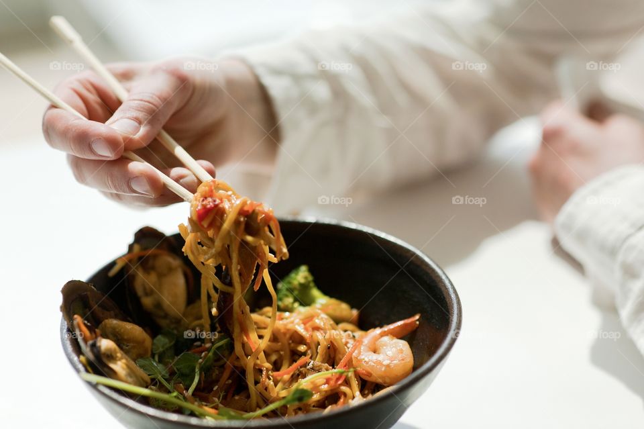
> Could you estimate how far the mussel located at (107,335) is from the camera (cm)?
Roughly 40.7 cm.
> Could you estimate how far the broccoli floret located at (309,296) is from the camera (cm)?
Roughly 46.4 cm.
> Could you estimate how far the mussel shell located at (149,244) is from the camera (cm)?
Roughly 44.9 cm.
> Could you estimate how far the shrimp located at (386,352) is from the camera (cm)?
Roughly 41.6 cm.
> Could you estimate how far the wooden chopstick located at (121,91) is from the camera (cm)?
Roughly 47.9 cm.
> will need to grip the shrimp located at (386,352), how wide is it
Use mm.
About 27 mm.
